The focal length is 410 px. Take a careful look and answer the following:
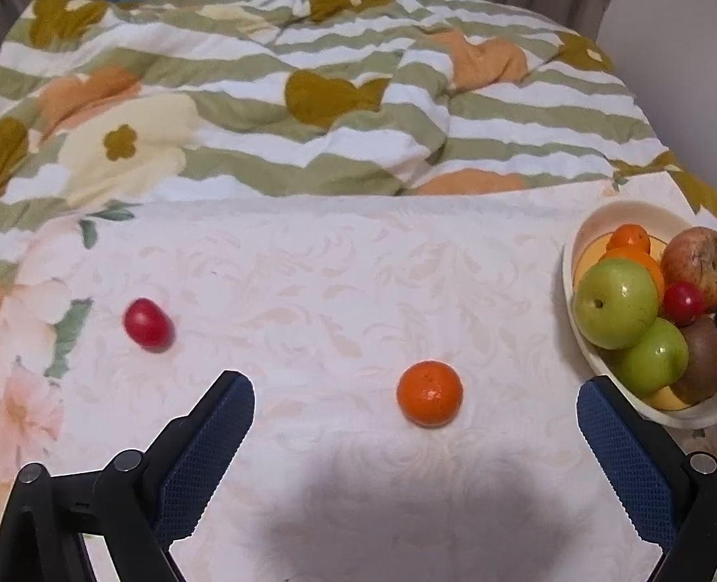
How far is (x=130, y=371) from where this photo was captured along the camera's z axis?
0.242 m

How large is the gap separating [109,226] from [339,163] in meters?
0.304

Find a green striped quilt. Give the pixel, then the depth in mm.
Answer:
(355,111), 561 mm

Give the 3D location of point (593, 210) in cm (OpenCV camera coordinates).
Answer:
(17.9, -6.1, 26.9)

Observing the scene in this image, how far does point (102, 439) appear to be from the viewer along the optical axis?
21.8cm

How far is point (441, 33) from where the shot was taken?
73.0 cm

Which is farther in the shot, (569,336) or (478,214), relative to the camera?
(478,214)

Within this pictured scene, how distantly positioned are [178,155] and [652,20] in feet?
3.960

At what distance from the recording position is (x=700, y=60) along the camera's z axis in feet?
1.893

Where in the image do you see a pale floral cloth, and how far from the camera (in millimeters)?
(355, 282), 277 millimeters

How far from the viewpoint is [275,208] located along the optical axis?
0.314 meters

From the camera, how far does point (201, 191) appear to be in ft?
1.773

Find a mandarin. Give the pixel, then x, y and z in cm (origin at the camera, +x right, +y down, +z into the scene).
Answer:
[429,394], at (3.7, 5.6, 21.1)

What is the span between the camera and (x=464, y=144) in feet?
2.034

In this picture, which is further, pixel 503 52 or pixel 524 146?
pixel 503 52

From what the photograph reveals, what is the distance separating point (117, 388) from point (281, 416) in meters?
0.118

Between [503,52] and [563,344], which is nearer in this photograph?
[563,344]

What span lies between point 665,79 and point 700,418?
1014 mm

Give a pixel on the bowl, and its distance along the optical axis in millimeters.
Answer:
[601, 221], 278 millimeters

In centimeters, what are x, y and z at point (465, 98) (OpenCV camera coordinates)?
(19.4, -36.5, 68.5)

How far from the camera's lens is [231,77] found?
0.648 metres
